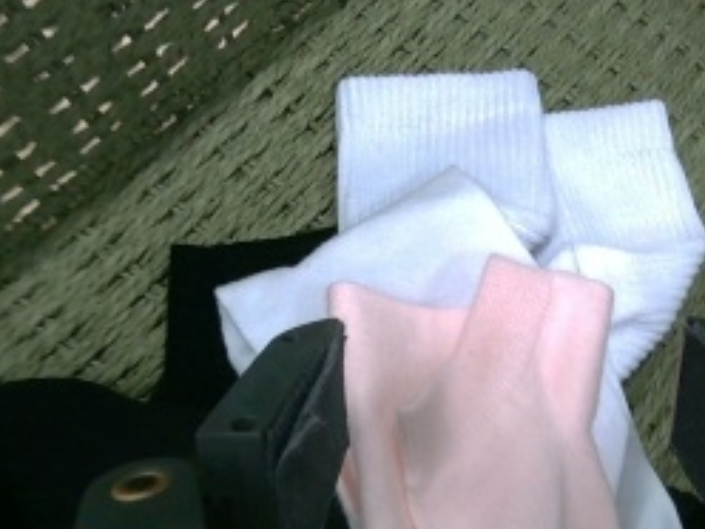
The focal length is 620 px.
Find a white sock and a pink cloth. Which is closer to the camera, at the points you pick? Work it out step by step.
White sock: pixel (424, 123), depth ~ 20.9 cm
Pink cloth: pixel (476, 490), depth ~ 13.6 cm
Compare the depths: 13.6 < 20.9
Answer: pink cloth
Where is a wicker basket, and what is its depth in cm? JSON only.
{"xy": [89, 120], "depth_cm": 18.9}
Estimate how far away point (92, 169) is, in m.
0.200
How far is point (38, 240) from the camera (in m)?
0.196
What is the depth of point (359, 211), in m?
0.198
